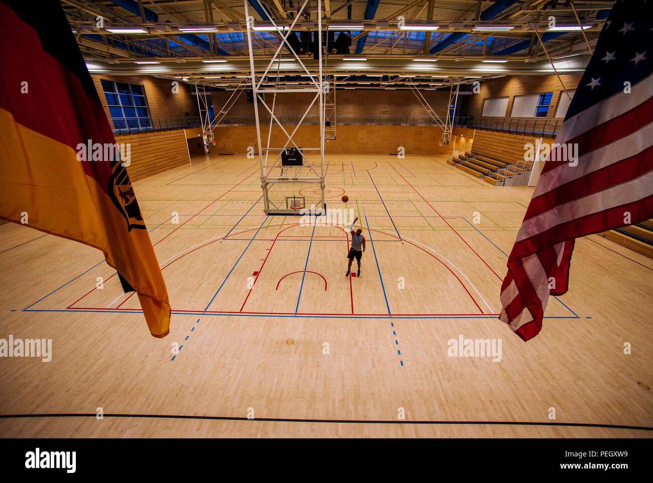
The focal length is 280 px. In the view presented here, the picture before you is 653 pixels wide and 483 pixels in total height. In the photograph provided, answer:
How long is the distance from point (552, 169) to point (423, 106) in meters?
35.0

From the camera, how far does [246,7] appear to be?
867 centimetres

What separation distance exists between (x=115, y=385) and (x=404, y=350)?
606 cm

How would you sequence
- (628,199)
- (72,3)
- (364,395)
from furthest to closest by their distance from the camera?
(72,3) → (364,395) → (628,199)

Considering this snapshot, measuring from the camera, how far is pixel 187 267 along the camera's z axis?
9.63 m

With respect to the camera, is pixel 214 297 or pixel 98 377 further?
pixel 214 297

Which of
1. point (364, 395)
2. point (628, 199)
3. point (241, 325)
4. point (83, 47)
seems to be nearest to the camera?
point (628, 199)

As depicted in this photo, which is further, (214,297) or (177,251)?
(177,251)

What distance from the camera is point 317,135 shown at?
32938 millimetres

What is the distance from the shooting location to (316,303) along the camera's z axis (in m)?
7.86

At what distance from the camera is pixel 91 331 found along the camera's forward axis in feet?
22.7

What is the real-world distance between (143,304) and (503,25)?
13848mm

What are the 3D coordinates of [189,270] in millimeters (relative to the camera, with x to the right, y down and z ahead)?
(-4659, 975, 9484)

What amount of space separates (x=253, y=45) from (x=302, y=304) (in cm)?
2265

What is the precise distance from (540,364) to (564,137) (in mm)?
5683

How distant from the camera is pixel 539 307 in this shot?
8.57ft

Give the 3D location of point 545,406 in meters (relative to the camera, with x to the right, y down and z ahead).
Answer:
(4.06, 3.07, 5.18)

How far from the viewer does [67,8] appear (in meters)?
12.2

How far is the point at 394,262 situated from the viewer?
10000 mm

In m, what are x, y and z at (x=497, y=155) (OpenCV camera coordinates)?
(14.41, -7.23, 23.47)

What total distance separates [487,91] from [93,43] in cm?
3279

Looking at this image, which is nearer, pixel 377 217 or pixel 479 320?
pixel 479 320

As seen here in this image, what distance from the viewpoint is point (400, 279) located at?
29.5ft
